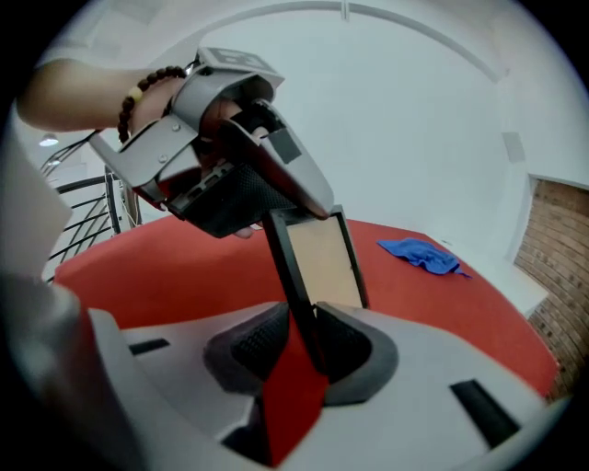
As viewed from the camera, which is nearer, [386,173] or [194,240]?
[194,240]

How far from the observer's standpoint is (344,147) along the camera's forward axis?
0.567 meters

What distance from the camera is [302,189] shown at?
4.45 inches

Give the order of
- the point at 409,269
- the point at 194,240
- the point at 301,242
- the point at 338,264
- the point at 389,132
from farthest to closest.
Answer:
the point at 389,132 → the point at 194,240 → the point at 409,269 → the point at 338,264 → the point at 301,242

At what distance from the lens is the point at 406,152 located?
0.509 m

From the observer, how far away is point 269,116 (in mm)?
99

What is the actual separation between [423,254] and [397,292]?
20.3cm

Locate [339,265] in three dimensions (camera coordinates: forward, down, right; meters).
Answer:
(0.137, 0.032, 0.042)

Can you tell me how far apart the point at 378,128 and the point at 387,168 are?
0.199m

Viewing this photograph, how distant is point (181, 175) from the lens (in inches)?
3.45

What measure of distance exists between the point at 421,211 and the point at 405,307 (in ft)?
2.208

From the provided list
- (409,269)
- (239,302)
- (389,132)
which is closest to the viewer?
(239,302)

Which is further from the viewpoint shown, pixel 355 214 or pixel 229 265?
pixel 355 214

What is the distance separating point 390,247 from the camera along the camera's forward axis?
0.379 m

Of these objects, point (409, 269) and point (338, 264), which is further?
point (409, 269)

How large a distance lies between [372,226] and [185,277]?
678 mm

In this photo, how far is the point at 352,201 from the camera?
0.647 m

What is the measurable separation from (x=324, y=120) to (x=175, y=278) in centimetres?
77.5

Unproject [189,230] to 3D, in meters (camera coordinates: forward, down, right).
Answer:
(0.368, -0.012, -0.337)

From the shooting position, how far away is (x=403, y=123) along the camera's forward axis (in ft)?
1.516

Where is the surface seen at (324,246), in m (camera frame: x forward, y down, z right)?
(0.130, 0.012, 0.026)

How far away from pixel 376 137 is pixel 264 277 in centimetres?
73.5

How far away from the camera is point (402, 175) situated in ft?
1.809
